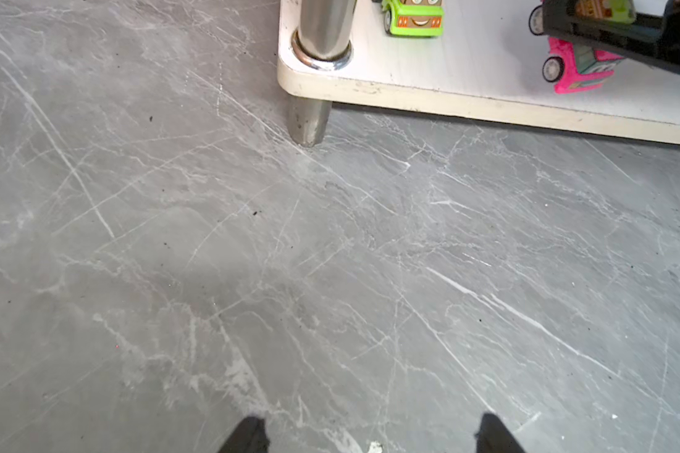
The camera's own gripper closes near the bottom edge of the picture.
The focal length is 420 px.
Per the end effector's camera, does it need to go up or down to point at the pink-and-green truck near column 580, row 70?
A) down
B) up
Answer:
B)
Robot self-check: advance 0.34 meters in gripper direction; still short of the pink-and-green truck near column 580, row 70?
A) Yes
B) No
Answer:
B)
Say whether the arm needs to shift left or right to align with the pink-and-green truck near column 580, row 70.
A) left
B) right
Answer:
B)
